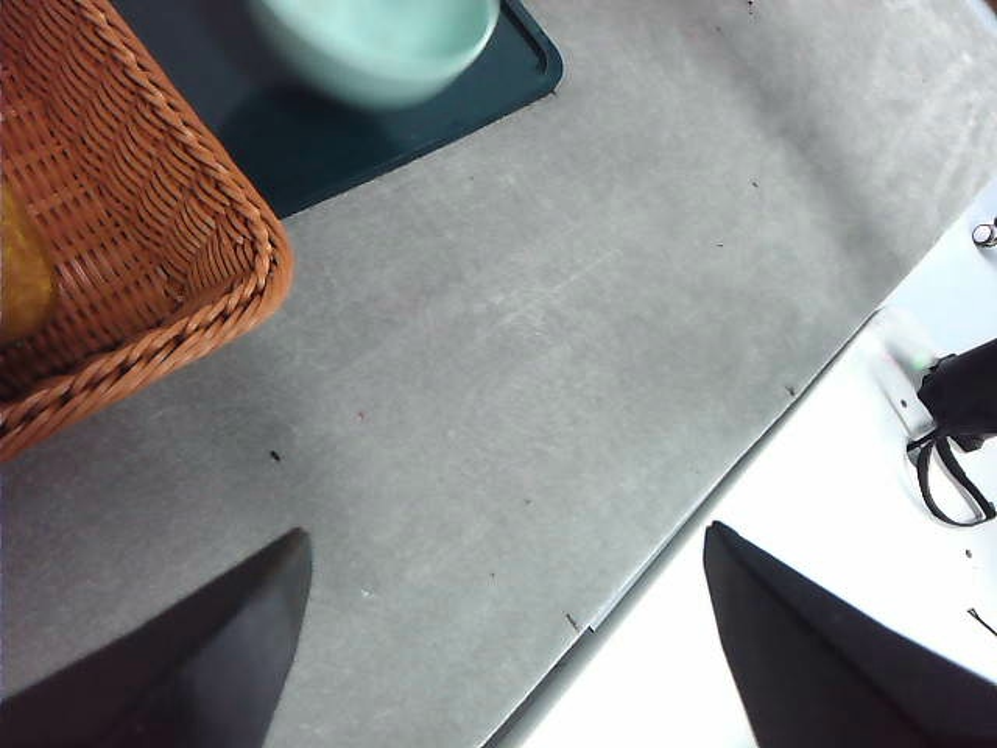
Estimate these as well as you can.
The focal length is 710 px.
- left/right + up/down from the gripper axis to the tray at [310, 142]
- 4.1 inches to the left, 2.2 inches up
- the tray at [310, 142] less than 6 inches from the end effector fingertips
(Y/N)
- N
